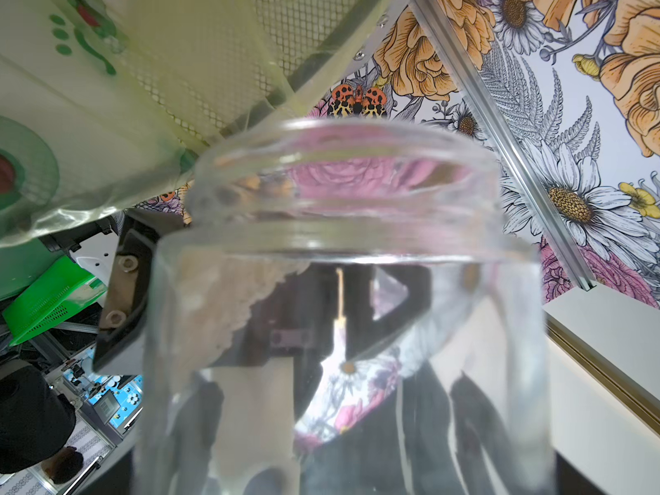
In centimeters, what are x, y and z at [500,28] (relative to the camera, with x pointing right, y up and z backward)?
(30.7, 36.9, -47.3)

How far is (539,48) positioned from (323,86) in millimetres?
481

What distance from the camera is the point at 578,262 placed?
0.721 metres

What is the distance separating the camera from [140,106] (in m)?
0.129

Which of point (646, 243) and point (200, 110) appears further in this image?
point (646, 243)

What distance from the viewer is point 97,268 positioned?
1.576 feet

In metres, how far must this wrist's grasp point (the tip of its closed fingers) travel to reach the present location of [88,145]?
0.130

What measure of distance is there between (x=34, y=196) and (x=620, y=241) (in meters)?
0.833

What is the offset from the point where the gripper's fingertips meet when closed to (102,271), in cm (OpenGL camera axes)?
(-38.2, 1.1, -38.7)

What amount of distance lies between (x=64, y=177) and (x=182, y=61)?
0.077 m

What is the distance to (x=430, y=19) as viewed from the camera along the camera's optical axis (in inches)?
24.28

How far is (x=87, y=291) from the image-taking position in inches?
39.28

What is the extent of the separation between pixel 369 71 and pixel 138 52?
0.656 m

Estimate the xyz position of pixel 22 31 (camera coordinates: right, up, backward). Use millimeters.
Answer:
(-106, 70, -100)

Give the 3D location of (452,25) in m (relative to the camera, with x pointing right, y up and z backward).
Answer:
(0.276, 0.466, -0.595)

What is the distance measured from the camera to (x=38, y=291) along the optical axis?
0.903 meters

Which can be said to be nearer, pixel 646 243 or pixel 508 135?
pixel 646 243

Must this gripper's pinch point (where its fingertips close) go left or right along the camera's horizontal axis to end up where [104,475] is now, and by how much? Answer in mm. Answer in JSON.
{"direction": "left", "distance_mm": 50}

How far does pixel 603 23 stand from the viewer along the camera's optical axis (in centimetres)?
31.8

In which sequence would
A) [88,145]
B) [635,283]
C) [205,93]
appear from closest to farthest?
[88,145] → [205,93] → [635,283]

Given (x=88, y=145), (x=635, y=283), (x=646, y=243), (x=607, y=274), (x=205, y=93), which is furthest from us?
(x=607, y=274)

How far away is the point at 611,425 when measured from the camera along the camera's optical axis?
1.508m

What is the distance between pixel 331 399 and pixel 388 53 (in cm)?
77.6

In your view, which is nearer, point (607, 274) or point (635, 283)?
point (635, 283)

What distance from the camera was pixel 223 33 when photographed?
0.470ft

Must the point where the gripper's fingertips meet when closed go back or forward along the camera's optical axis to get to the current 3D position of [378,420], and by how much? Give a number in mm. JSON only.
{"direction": "back", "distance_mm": 42}

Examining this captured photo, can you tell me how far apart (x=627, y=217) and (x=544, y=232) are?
250mm
